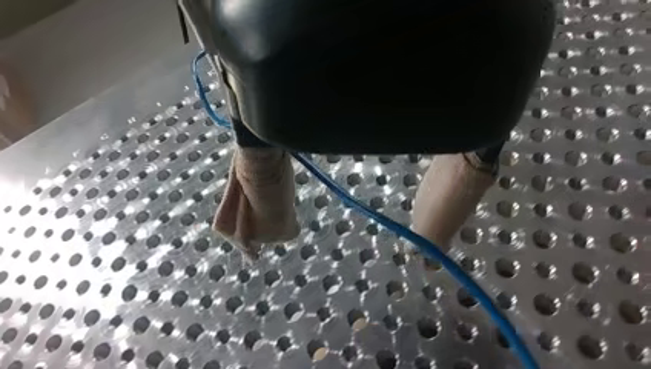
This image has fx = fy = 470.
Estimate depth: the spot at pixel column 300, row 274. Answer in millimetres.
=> 208 mm
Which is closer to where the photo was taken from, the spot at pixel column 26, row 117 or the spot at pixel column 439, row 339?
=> The spot at pixel column 439, row 339
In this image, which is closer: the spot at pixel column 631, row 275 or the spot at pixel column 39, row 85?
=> The spot at pixel column 631, row 275
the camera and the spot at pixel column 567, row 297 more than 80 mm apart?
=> Yes
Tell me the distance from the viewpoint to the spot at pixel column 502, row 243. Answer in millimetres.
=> 194 mm
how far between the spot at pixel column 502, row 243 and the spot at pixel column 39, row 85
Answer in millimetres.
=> 1945 mm
